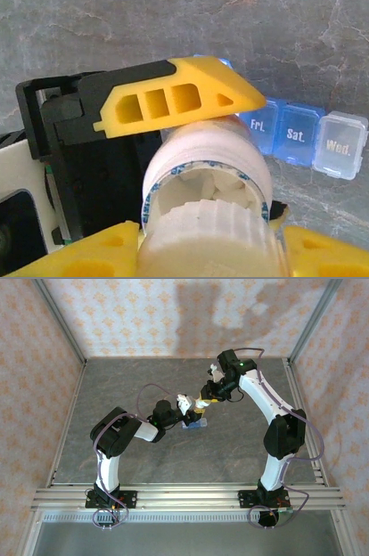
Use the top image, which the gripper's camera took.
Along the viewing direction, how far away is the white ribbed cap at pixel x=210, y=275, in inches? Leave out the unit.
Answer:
2.9
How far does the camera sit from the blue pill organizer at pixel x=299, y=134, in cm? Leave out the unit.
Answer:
23.0
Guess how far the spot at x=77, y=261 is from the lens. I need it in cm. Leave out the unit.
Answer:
7.4
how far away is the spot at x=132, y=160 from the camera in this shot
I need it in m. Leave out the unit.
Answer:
0.182
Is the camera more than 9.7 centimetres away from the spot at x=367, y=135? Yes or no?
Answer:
Yes
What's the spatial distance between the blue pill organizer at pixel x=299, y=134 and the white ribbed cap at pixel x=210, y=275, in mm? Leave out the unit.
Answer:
175
